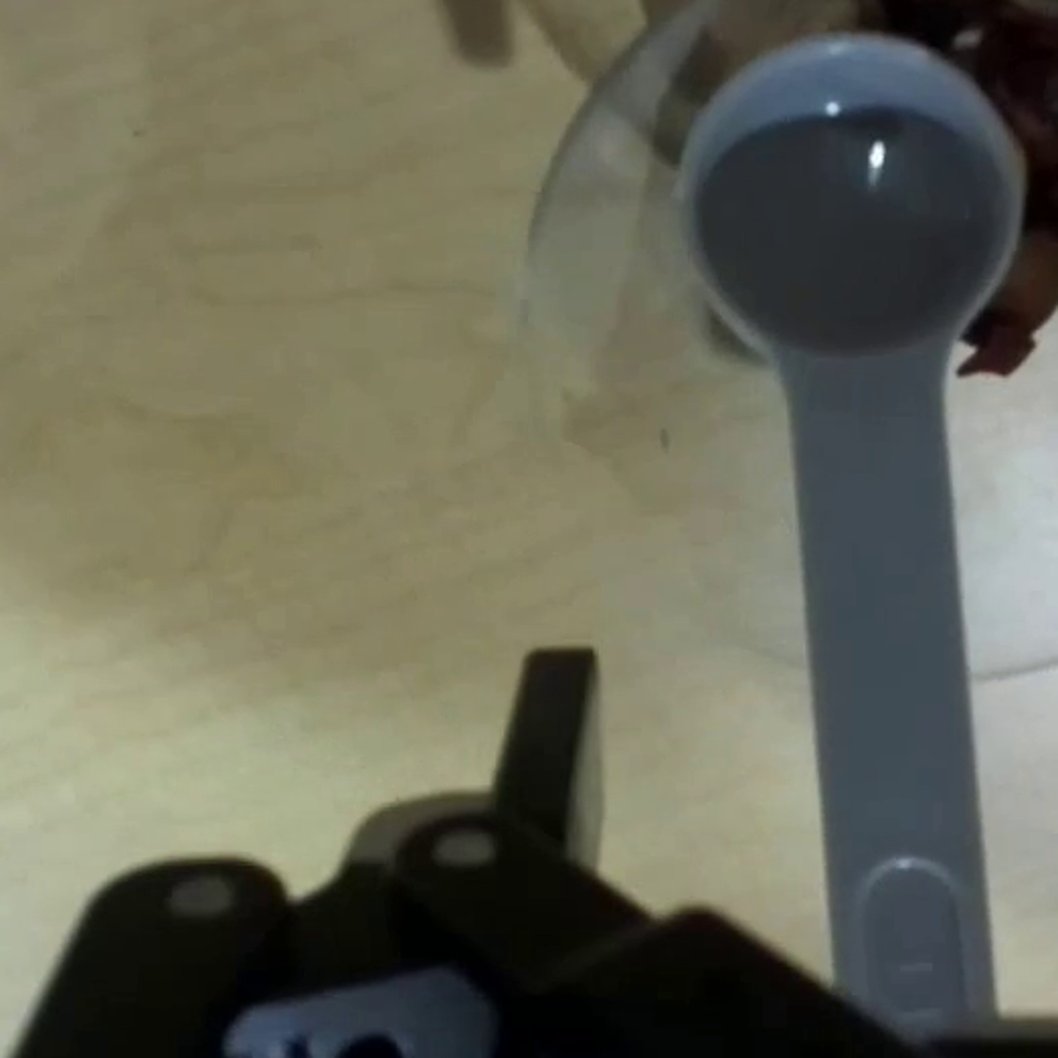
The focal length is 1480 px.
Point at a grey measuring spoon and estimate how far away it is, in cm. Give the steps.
Location: (852, 170)
Opposite edges: (825, 855), (857, 34)
Span in pixels = √((857 − 825)² + (855 − 34)²) = 822 px
Physical span ≈ 10.0 cm
Depth = focal length × physical span / span in pixels = 1480 × 10.0 / 822 = 18.0 cm
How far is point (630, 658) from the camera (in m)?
0.267
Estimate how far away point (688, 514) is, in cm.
25.0
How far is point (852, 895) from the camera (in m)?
0.177
